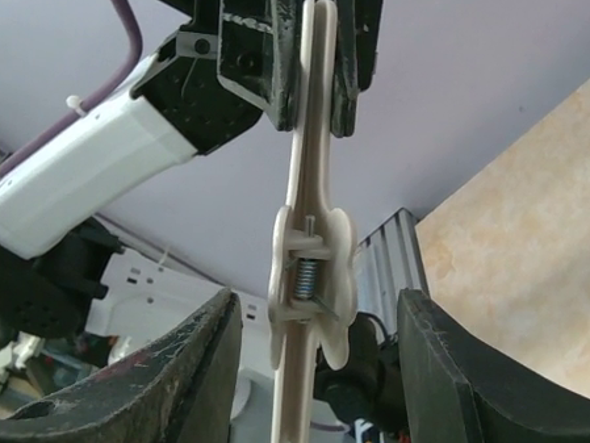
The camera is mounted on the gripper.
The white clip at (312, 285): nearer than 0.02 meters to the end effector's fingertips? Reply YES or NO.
YES
